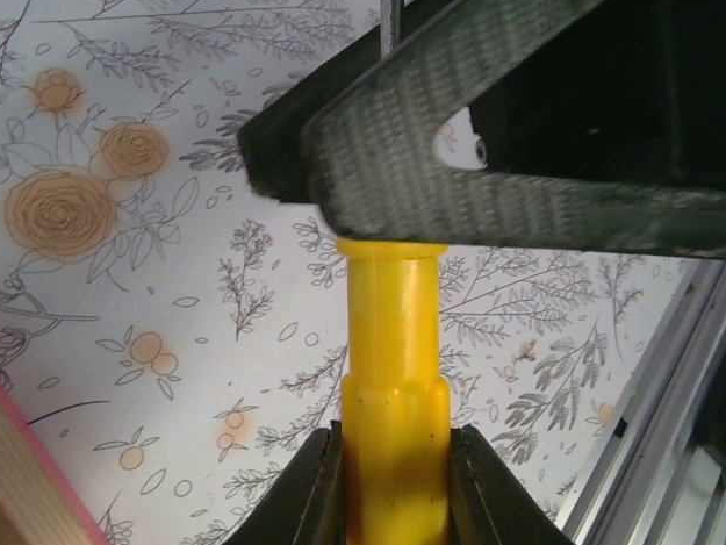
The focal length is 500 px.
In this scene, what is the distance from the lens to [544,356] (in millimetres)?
272

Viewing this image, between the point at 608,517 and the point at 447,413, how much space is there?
0.773ft

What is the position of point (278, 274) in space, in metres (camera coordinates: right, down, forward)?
(-0.039, 0.001, 0.234)

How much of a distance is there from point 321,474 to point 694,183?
0.072 m

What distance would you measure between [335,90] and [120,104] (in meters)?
0.172

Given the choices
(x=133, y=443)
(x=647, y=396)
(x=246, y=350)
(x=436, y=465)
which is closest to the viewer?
(x=436, y=465)

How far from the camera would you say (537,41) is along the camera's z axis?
0.064 m

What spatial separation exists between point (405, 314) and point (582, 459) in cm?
23.4

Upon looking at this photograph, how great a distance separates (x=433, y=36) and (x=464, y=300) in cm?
21.1

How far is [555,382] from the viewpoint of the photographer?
10.62 inches

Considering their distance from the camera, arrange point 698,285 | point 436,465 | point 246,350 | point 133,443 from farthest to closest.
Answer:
point 698,285 → point 246,350 → point 133,443 → point 436,465

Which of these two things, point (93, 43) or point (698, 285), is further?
point (698, 285)

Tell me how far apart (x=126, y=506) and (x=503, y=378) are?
179mm

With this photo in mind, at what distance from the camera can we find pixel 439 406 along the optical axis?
3.23 inches

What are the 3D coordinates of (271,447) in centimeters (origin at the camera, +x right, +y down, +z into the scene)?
(-3.8, 7.4, 21.4)

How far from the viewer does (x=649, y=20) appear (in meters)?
0.076

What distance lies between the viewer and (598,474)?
10.41 inches

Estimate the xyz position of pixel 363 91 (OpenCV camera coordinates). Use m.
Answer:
(0.000, -0.023, 0.064)

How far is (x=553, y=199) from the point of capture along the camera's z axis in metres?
0.070

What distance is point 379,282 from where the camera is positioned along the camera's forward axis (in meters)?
0.080

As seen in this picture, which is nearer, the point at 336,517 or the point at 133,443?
the point at 336,517

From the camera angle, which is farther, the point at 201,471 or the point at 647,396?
the point at 647,396

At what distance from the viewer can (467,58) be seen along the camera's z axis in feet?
0.209
